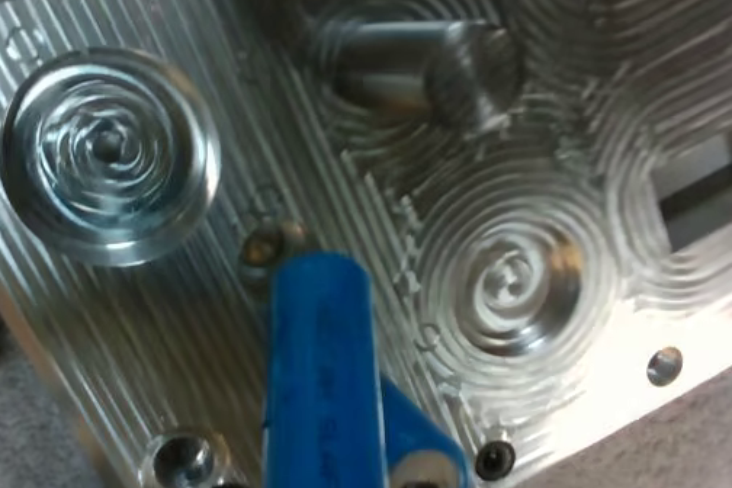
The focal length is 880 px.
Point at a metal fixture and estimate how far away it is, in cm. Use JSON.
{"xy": [183, 369], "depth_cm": 18.2}
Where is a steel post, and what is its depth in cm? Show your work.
Location: (442, 70)
Edges: (418, 21), (418, 122)
Size in the image = 122 - 21 = 101 px
True size ≈ 1.6 cm
Depth = focal length * true size / size in the image = 880 * 1.6 / 101 = 13.9 cm
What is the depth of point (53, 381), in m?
0.177
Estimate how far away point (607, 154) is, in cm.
19.4
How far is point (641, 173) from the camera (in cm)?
19.8
